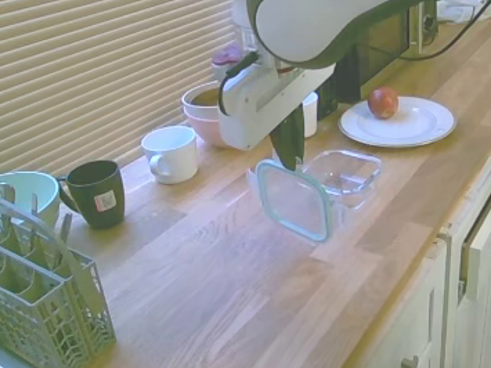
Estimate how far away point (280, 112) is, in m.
0.65
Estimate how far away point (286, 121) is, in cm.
68.1
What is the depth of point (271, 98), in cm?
62.6
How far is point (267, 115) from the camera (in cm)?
62.8
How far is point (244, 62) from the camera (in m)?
0.59
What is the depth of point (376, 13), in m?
0.43
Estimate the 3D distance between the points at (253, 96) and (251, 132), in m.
0.04
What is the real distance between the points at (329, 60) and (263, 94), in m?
0.16
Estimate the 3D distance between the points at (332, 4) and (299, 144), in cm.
31.3
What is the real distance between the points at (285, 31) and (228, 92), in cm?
14.7
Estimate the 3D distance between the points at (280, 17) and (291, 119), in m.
0.25
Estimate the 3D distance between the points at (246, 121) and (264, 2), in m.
0.17
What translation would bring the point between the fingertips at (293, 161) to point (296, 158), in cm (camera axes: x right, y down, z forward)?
0.5, -0.5, -1.8
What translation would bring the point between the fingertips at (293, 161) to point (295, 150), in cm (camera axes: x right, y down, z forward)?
0.3, -1.6, -2.8
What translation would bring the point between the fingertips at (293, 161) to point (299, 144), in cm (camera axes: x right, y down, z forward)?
0.9, -2.3, -2.2
